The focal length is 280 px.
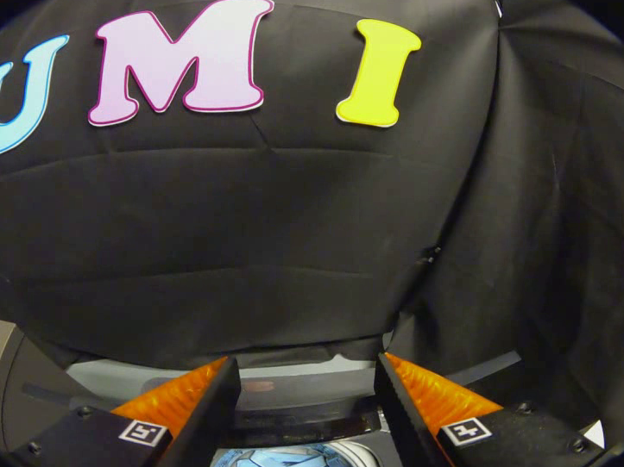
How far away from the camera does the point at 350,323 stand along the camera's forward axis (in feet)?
3.044

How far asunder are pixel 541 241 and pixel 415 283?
0.458m

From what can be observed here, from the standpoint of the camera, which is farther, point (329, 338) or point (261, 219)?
point (329, 338)

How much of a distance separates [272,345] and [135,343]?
49.3 cm

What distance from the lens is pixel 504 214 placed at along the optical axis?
590 millimetres

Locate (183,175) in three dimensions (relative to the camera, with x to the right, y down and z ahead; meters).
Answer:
(-0.259, -0.140, 0.524)

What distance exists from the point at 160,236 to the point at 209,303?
0.887 feet

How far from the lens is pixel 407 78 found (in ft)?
1.659

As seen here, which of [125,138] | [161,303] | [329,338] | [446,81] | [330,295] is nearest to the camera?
[125,138]

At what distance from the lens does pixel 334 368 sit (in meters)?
1.010

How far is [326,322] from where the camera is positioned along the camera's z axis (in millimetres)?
892

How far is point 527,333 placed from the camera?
52.5 cm

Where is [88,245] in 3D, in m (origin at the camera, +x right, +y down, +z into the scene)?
(-0.545, 0.021, 0.533)

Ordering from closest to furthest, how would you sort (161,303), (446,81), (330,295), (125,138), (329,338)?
(125,138) < (446,81) < (161,303) < (330,295) < (329,338)

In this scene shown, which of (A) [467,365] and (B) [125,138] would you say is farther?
(A) [467,365]

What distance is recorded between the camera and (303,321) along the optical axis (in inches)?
33.94

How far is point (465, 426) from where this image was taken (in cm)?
6.1

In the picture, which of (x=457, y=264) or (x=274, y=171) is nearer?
(x=274, y=171)

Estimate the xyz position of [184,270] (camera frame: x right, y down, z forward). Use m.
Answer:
(-0.318, 0.103, 0.650)

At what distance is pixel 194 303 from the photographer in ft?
2.356

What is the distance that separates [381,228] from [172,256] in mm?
529

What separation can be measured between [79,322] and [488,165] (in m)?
1.327

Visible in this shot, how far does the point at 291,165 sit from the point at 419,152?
303 millimetres
